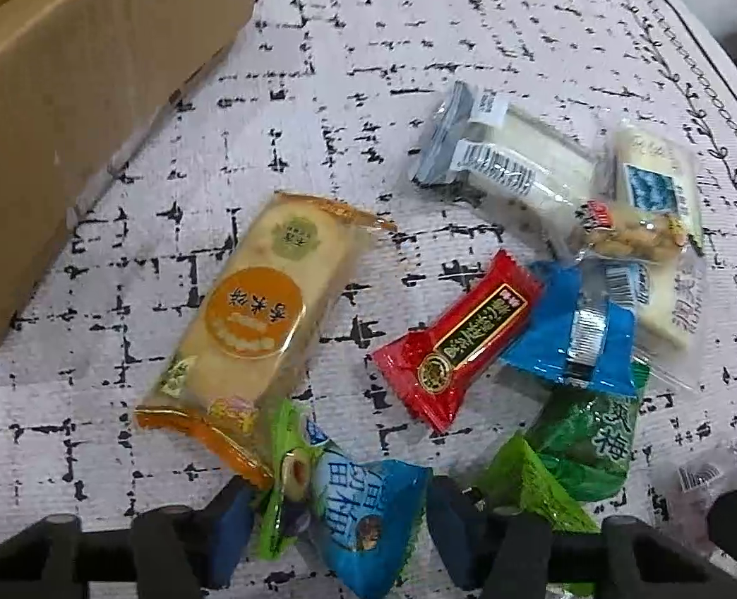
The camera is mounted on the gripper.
| the point at 102,8 camera depth | 0.123 m. |
| nearer to lens (the point at 209,541 / the point at 121,186) | The point at 209,541. |
| the point at 121,186 to the point at 202,321 dist | 0.084 m. |
